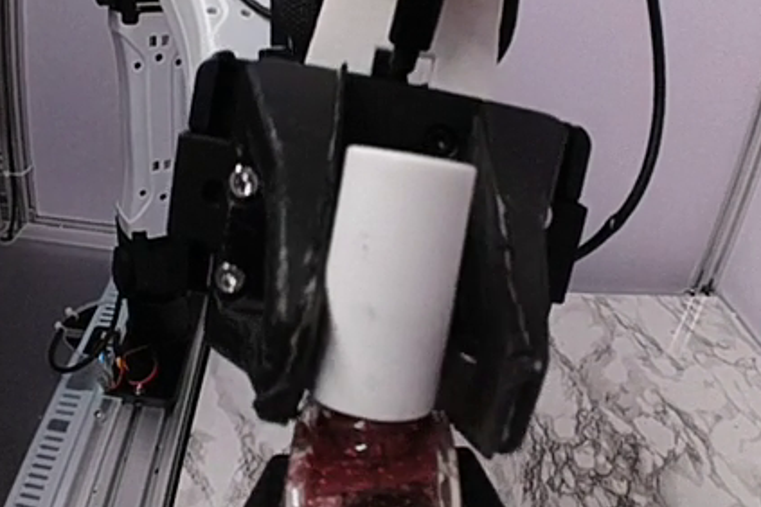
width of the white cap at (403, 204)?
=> 1.5 centimeters
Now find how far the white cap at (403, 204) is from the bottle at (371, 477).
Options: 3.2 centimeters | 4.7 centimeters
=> 3.2 centimeters
